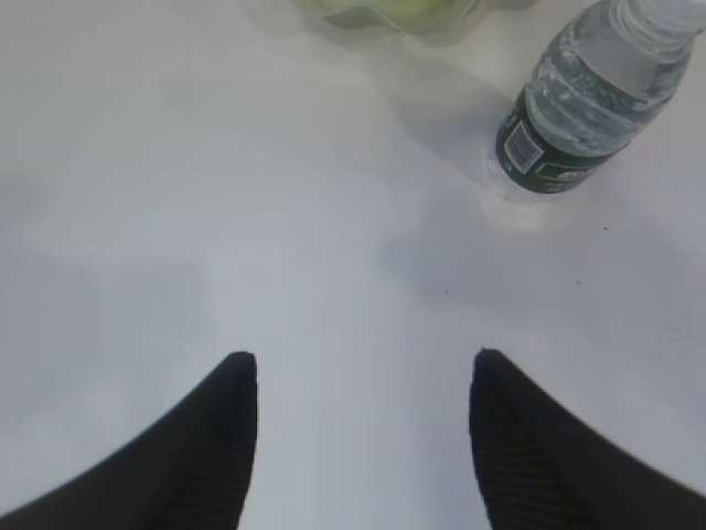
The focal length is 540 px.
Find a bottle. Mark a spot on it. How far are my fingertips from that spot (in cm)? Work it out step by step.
Where the fingertips would meet: pixel (363, 389), depth ≈ 12.0 cm
Bottle: pixel (611, 71), depth ≈ 22.6 cm
Forward = object depth − fingertip depth = 22.6 − 12.0 = 10.6 cm
Right of the fingertips ≈ 10.4 cm
Down from the fingertips ≈ -10.4 cm
Straight-line distance = √(forward² + right² + down²) = √(10.6² + 10.4² + (-10.4)²) = 18.1 cm
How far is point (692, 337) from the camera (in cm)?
33.2
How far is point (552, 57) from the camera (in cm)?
25.0
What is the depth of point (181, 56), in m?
0.37
